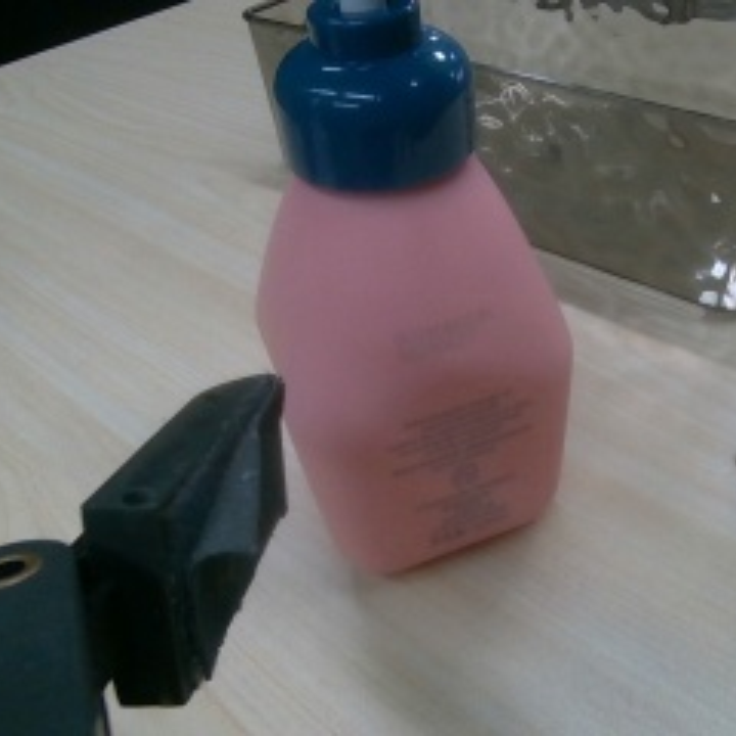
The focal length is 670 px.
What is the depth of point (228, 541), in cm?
7.8
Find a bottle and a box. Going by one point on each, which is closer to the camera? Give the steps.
Bottle: at (415, 332), depth ~ 13.5 cm
Box: at (667, 108), depth ~ 22.1 cm
Comparison: 13.5 < 22.1
Closer: bottle
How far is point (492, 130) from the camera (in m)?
0.27
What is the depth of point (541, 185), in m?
0.27
